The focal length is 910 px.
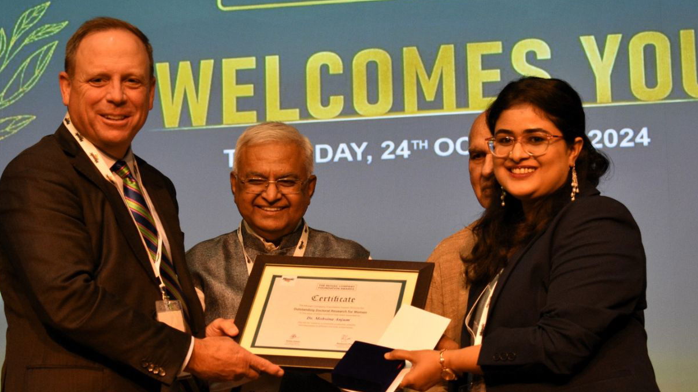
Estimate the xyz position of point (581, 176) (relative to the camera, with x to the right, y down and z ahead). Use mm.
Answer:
(663, -56, 2592)

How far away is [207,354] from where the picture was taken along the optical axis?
8.47 ft

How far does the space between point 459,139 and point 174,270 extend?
6.34 ft

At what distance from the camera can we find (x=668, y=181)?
13.6ft

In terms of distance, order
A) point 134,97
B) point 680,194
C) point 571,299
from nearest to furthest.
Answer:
point 571,299
point 134,97
point 680,194

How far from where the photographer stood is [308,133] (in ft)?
14.5

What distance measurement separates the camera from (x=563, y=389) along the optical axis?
2369 millimetres

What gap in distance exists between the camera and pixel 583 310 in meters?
2.31

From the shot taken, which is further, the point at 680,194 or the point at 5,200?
the point at 680,194

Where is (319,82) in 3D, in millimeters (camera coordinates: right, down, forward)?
(-143, -556, 4453)

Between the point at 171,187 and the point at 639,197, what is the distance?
2219 mm

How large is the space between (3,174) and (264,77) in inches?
80.3

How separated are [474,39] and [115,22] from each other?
82.1 inches

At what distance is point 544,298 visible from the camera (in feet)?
8.03

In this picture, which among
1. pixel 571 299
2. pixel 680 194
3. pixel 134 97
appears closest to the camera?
pixel 571 299

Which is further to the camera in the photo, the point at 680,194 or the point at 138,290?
the point at 680,194

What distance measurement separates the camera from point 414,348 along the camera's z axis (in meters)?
2.53

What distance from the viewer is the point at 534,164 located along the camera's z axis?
258 centimetres

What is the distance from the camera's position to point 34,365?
246 centimetres

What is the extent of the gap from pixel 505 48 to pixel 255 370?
228 cm

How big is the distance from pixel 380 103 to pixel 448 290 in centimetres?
156

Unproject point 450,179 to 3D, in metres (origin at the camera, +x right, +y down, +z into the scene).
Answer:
(0.49, -0.08, 4.34)

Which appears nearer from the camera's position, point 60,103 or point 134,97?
point 134,97
